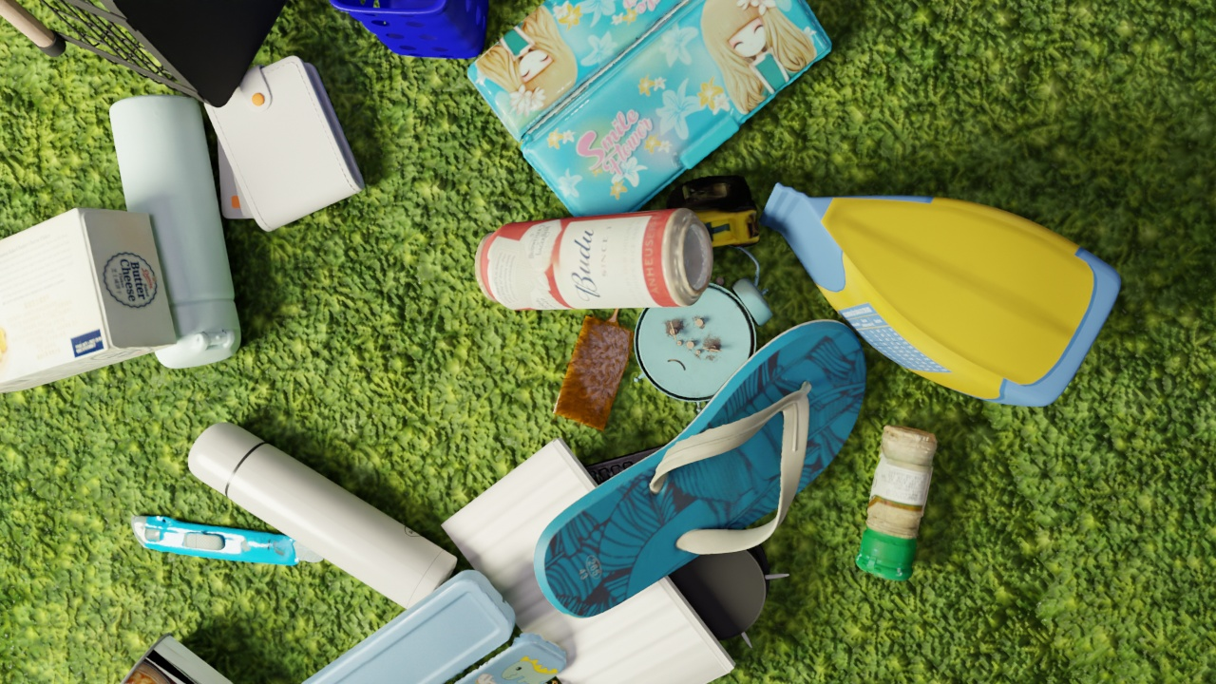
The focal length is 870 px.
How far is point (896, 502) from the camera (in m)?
0.63
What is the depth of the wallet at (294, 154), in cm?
69.1
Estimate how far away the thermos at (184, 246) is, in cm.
68.6
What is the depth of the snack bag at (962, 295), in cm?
58.6
